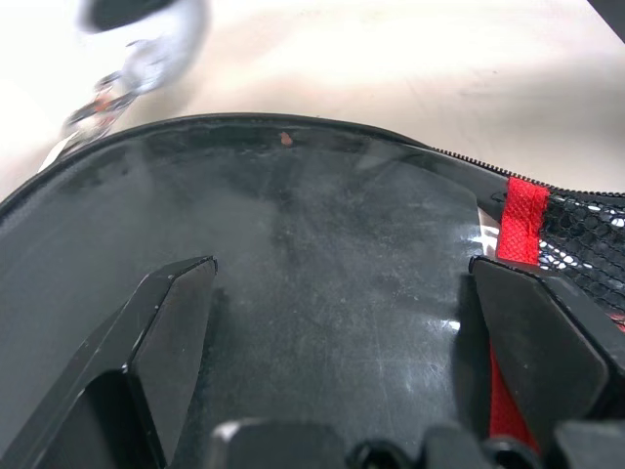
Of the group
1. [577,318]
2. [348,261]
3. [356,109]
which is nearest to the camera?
[577,318]

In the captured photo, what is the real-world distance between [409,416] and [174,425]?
0.166 ft

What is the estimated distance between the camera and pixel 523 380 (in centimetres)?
7.7

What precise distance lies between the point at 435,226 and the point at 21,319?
120 millimetres

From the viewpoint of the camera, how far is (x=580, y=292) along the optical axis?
0.07 metres

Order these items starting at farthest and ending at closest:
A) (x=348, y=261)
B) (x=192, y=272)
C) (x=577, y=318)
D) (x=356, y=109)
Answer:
(x=356, y=109), (x=348, y=261), (x=192, y=272), (x=577, y=318)

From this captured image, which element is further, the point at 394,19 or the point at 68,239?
the point at 394,19

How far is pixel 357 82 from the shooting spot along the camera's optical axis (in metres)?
0.20

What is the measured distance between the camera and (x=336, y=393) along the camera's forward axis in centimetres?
9.1

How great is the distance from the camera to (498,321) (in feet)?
0.29

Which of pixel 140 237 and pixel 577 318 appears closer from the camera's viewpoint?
pixel 577 318

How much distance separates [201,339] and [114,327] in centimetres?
3.0

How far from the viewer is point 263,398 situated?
0.298 ft

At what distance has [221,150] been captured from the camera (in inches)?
5.66

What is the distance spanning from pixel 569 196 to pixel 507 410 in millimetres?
63

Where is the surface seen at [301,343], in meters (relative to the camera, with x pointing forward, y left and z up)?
(0.099, 0.003, -0.028)

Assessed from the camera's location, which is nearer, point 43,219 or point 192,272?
point 192,272

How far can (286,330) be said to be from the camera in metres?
0.10

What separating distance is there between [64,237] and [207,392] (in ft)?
0.23

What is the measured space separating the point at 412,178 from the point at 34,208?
125mm

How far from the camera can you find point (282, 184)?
13.3 centimetres

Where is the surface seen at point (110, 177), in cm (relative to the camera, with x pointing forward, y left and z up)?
(13.4, 7.1, 2.0)

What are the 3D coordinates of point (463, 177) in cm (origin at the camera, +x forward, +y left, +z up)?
(12.6, -4.8, 1.8)
